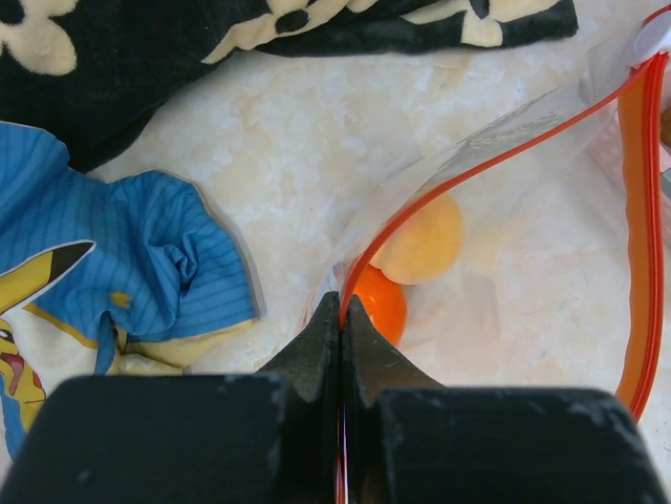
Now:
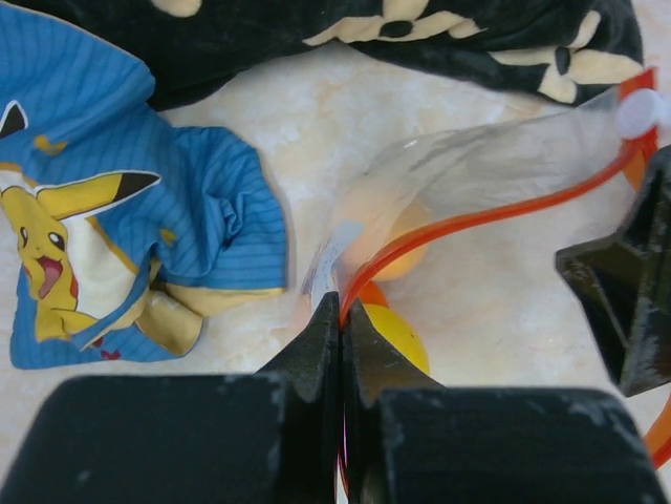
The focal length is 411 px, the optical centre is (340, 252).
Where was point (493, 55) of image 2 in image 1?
[406, 17]
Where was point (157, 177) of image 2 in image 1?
[91, 244]
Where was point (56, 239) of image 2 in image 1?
[5, 335]
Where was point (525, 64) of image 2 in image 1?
[441, 18]
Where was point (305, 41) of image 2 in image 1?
[204, 61]
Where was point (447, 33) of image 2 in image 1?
[347, 9]
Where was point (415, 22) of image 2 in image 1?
[308, 9]
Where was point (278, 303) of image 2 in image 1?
[255, 334]
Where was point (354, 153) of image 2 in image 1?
[292, 160]
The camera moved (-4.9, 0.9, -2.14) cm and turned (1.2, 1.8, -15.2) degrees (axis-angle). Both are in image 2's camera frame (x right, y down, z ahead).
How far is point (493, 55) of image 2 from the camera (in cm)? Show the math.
In image 1: (406, 17)
Lens distortion: small
Corrected for the turn = (406, 17) rotated by (-1.2, -1.8, 15.2) degrees = (449, 53)
Shift in x = 449 - 493 = -44 px
Pixels from centre = 449 - 340 = 109 px
Depth = (focal length * move right - pixels from centre * move ahead) / shift = (411 * (-4.9) - 109 * (-2.14)) / (-44) = (-2013.9 - (-233.26)) / (-44) = -1780.64 / (-44) = 40.5 cm
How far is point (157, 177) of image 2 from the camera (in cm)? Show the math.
In image 1: (91, 244)
Lens distortion: small
Corrected for the turn = (91, 244) rotated by (-1.2, -1.8, 15.2) degrees = (84, 185)
Shift in x = 84 - 157 = -73 px
Pixels from centre = 84 - 340 = -256 px
Depth = (focal length * move right - pixels from centre * move ahead) / shift = (411 * (-4.9) - (-256) * (-2.14)) / (-73) = (-2013.9 - 547.84) / (-73) = -2561.74 / (-73) = 35.1 cm
